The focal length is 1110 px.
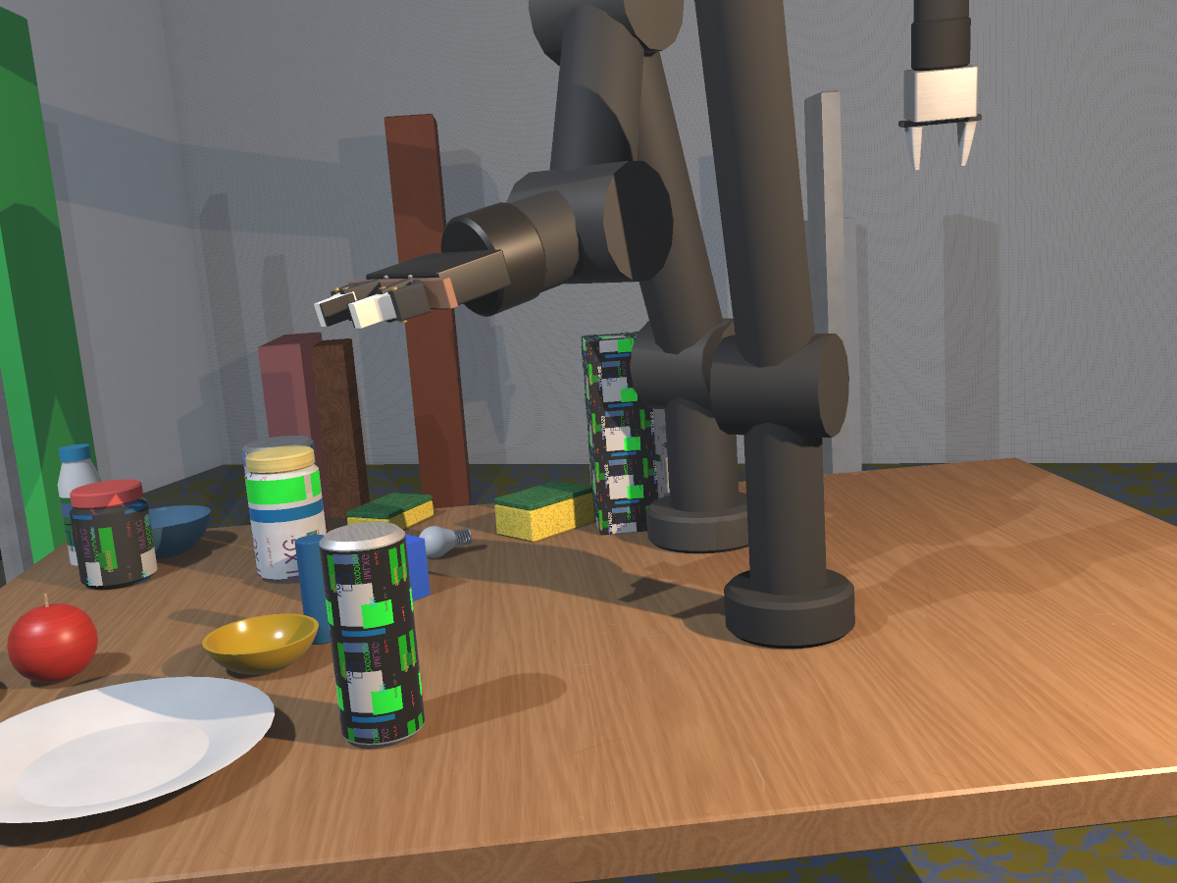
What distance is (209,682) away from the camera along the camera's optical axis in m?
0.78

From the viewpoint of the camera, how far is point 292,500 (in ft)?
3.40

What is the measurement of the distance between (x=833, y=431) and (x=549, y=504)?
1.352 ft

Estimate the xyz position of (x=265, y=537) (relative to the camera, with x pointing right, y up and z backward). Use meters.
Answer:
(-0.303, -0.090, -1.043)

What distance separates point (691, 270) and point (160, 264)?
4.23 metres

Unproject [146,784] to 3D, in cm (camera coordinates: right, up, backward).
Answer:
(-26.3, -20.4, -66.1)

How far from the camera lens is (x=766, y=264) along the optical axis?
756mm

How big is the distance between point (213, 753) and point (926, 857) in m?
1.28

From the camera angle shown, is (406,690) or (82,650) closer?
(406,690)

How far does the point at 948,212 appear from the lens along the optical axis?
395.1cm

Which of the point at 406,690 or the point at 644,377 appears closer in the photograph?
the point at 406,690

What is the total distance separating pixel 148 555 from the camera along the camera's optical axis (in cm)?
109.1

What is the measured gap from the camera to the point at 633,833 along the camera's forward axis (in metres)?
0.58

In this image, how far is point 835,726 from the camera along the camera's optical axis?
0.68m

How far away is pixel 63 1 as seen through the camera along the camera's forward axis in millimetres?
4225

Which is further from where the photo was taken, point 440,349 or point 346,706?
point 440,349

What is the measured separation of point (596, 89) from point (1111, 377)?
354.7cm
